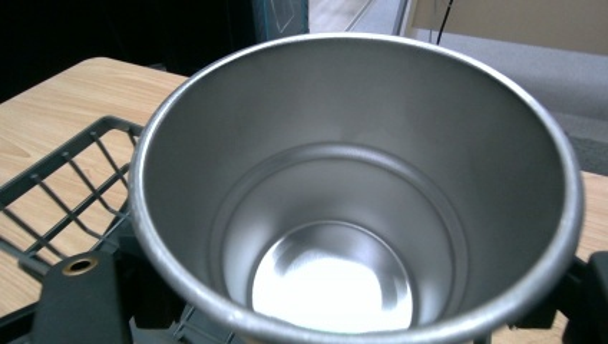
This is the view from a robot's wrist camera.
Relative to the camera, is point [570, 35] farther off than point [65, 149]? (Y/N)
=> Y.
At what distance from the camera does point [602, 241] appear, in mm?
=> 246 mm.
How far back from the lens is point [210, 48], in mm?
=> 1359 mm.
